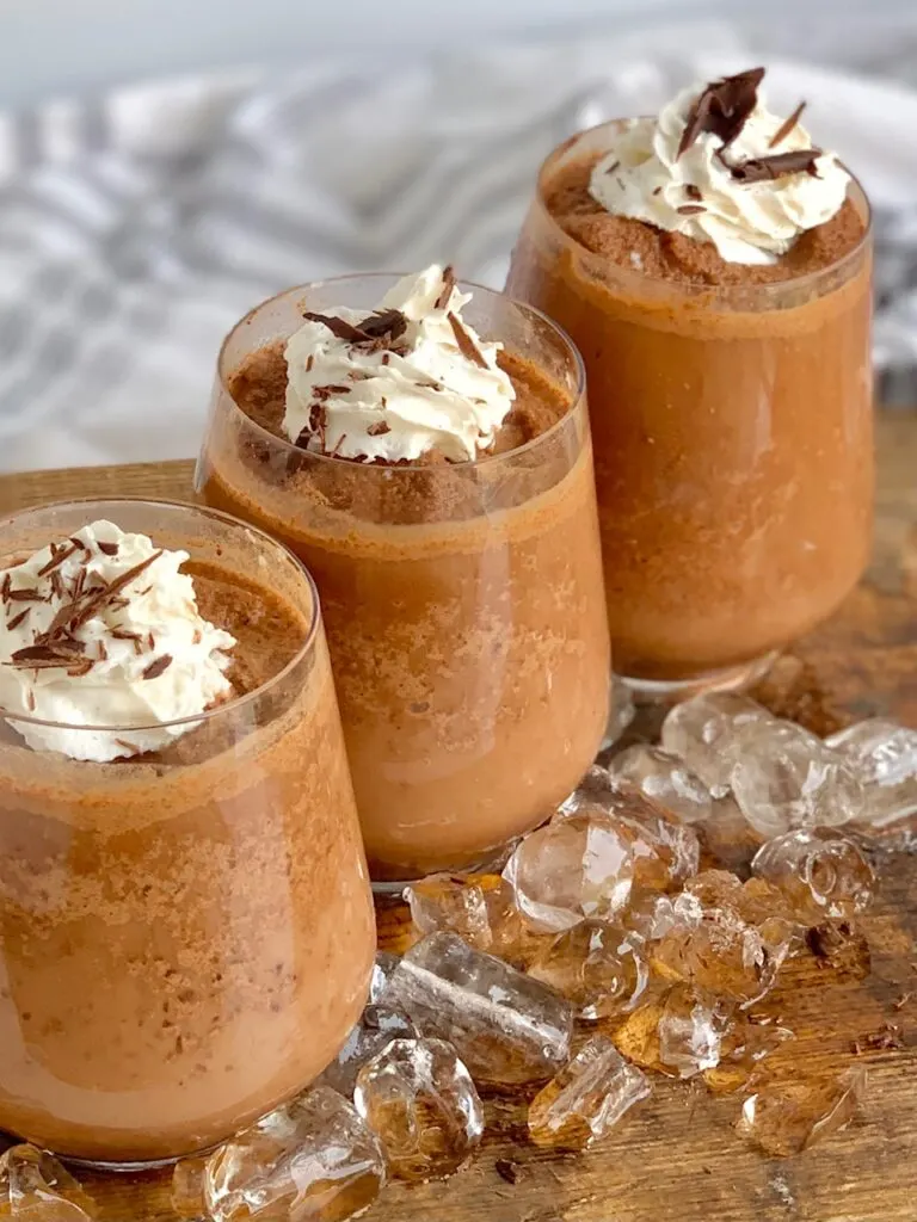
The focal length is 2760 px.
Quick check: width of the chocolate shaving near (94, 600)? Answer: The chocolate shaving near (94, 600): about 0.4 cm.
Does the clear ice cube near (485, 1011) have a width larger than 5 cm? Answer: no
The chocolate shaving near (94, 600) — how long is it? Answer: Around 2.6 cm, longest side.
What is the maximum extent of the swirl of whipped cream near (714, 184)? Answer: Looks like 5.3 cm.
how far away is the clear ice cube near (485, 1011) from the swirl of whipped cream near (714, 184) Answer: Looks like 18.2 cm.
